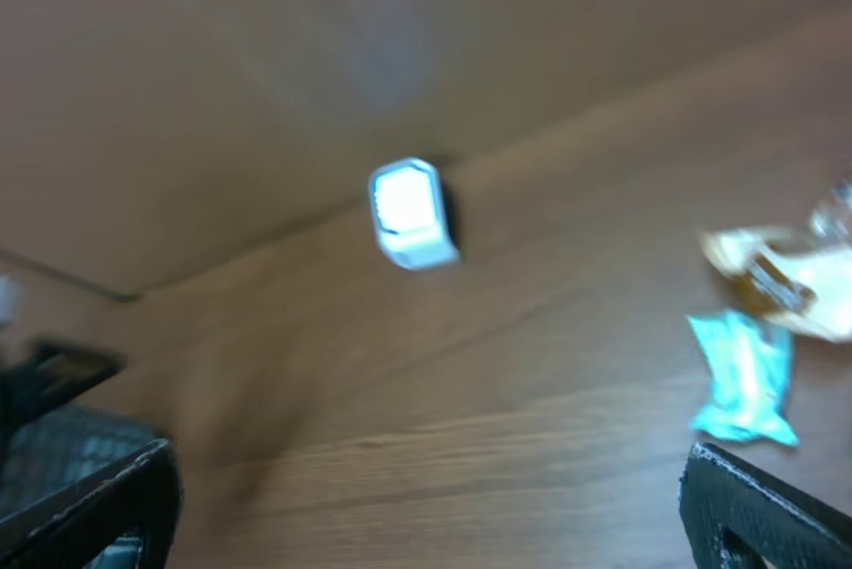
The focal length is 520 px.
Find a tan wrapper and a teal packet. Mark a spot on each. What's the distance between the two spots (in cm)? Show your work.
Tan wrapper: pixel (806, 289), depth ≈ 43.2 cm
Teal packet: pixel (746, 345), depth ≈ 46.4 cm
Gap across the image ≈ 6.0 cm
Depth gap = 46.4 − 43.2 = 3.2 cm
Total distance = √(gap across the image² + depth gap²) = √(6.0² + 3.2²) = 6.8 cm
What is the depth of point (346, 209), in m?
0.870
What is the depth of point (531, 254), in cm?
65.5
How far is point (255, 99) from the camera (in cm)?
66.3
